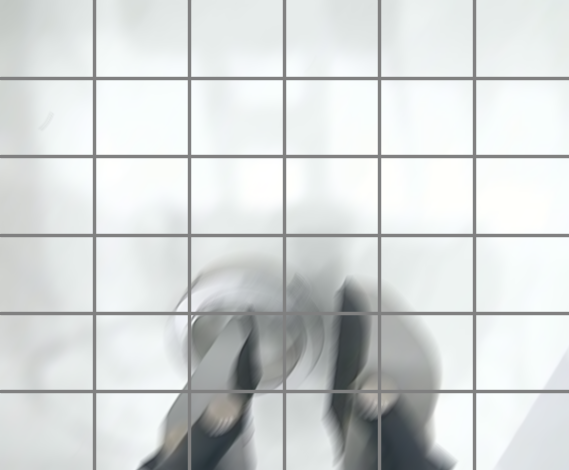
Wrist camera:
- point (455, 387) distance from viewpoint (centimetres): 14
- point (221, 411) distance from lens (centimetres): 8
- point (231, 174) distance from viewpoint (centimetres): 12
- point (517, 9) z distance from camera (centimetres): 9
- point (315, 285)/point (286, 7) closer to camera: point (286, 7)
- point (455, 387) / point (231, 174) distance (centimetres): 11
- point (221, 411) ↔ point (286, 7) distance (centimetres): 10
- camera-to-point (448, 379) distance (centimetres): 13
